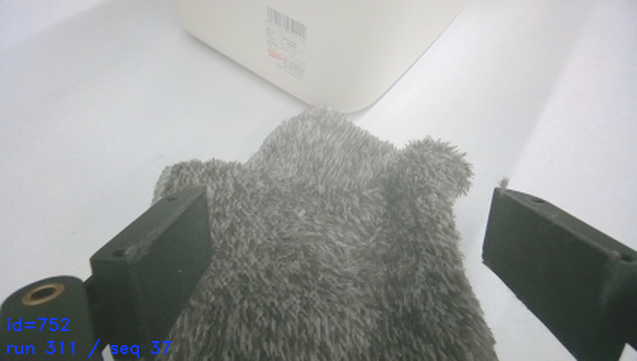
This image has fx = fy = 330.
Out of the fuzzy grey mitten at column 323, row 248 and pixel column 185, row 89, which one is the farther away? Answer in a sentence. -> Ranking the fuzzy grey mitten at column 323, row 248 and pixel column 185, row 89 by depth, the farther comes out as pixel column 185, row 89.
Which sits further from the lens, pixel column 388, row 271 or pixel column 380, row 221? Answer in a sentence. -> For pixel column 380, row 221 versus pixel column 388, row 271, the deeper object is pixel column 380, row 221.
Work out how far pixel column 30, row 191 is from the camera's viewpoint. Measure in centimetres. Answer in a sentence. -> As far as I can tell, pixel column 30, row 191 is 17.4cm from the camera.
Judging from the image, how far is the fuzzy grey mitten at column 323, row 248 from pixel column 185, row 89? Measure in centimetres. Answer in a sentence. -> The actual distance between the fuzzy grey mitten at column 323, row 248 and pixel column 185, row 89 is close to 15.6cm.
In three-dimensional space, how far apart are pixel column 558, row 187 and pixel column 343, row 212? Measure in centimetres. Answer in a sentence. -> The direct distance between pixel column 558, row 187 and pixel column 343, row 212 works out to 14.1cm.
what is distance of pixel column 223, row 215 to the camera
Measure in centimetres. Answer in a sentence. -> Seen from the camera, pixel column 223, row 215 lies at a depth of 12.9cm.
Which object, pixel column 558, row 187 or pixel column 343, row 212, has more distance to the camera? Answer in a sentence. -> Of pixel column 558, row 187 and pixel column 343, row 212, the more remote from the camera is pixel column 558, row 187.
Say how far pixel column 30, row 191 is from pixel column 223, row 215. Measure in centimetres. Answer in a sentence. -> Going straight from pixel column 30, row 191 to pixel column 223, row 215 covers 12.5cm.
